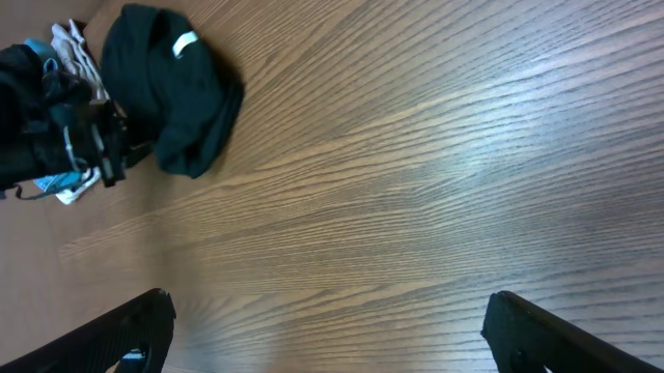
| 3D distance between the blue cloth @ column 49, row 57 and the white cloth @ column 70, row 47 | 4.1 cm. |
